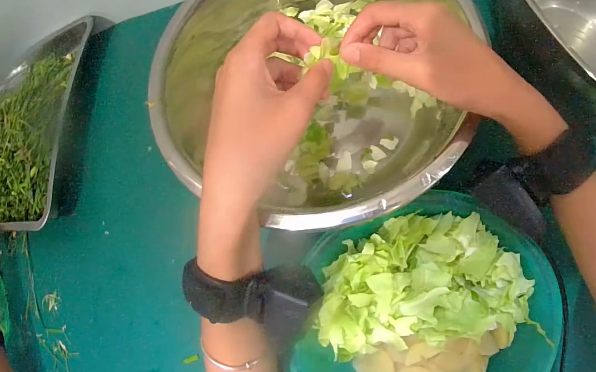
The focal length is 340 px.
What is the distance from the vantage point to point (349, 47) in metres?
0.23

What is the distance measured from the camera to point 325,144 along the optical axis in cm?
33.4

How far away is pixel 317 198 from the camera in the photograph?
1.054ft

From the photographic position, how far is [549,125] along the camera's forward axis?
0.17 meters

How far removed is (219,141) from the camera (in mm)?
191

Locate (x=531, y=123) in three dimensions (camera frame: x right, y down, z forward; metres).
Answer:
(0.144, -0.040, 0.176)

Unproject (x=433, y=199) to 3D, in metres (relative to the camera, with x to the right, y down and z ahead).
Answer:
(0.108, 0.011, 0.259)

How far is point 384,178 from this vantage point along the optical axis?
316 millimetres

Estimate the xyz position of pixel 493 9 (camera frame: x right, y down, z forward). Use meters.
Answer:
(0.174, -0.170, 0.251)

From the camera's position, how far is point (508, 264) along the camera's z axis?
0.24 meters

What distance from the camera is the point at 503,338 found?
26.4cm

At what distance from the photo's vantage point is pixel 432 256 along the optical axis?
25.6 centimetres
